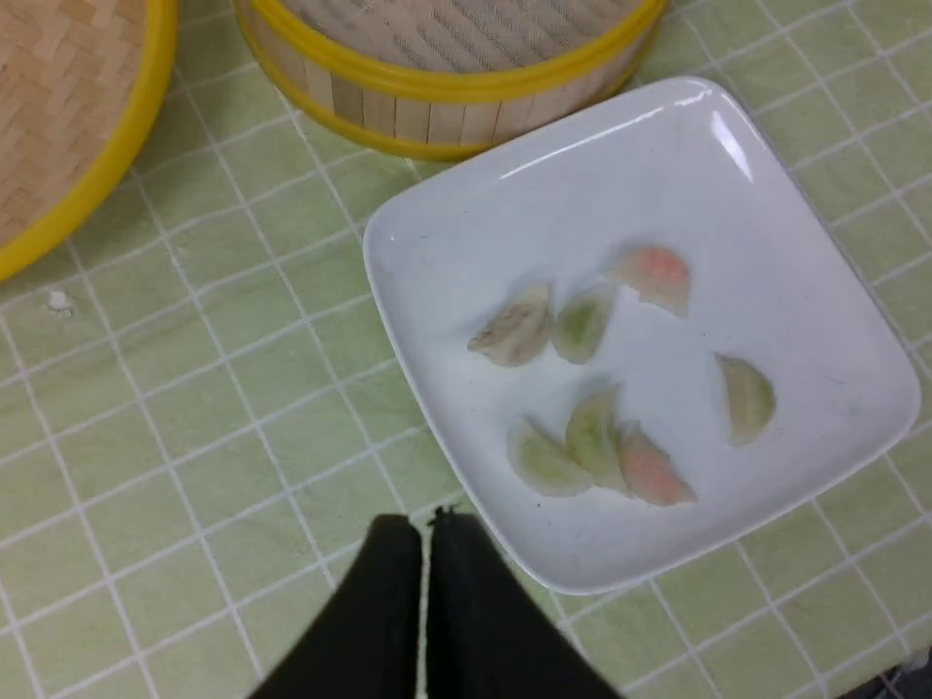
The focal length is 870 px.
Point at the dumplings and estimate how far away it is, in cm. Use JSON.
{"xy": [593, 438], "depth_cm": 44.4}
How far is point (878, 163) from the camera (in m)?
0.505
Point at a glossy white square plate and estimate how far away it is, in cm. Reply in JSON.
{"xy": [832, 331], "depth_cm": 46.7}
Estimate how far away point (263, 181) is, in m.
0.487
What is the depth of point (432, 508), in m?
0.438
